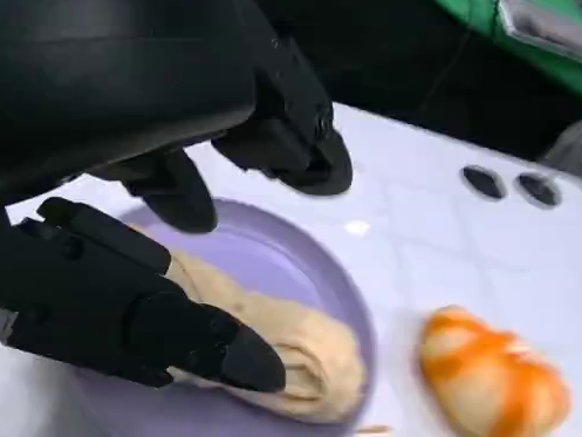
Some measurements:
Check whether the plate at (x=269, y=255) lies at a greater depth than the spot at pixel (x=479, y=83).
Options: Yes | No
No
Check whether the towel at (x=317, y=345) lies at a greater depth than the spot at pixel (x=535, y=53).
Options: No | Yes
No
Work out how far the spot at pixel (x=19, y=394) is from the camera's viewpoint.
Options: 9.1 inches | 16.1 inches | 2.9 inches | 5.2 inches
9.1 inches
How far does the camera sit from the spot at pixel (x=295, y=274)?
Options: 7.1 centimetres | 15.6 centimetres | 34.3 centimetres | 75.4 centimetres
34.3 centimetres
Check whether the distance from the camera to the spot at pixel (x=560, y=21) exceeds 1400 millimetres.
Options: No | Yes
No
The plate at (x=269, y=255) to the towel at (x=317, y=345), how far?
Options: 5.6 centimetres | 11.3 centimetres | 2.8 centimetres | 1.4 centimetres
11.3 centimetres
